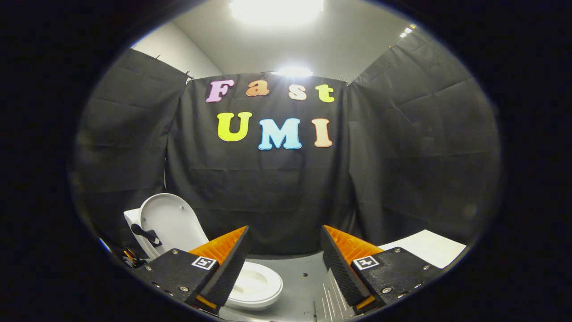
<question>For this image, determine the depth of the spot at pixel (319, 90).</question>
<answer>129.1 centimetres</answer>
<question>i need the depth for the spot at pixel (242, 184)</question>
<answer>109.0 centimetres</answer>
<question>Camera distance of the spot at pixel (256, 168)?</question>
<answer>111.7 centimetres</answer>
<question>Check the photo: how much farther is the spot at pixel (171, 186) than the spot at pixel (400, 117)?</question>
<answer>30.6 centimetres</answer>
<question>The spot at pixel (392, 213) — depth?</question>
<answer>64.5 centimetres</answer>
<question>Need depth of the spot at pixel (174, 107) from the camera.</question>
<answer>100.4 centimetres</answer>
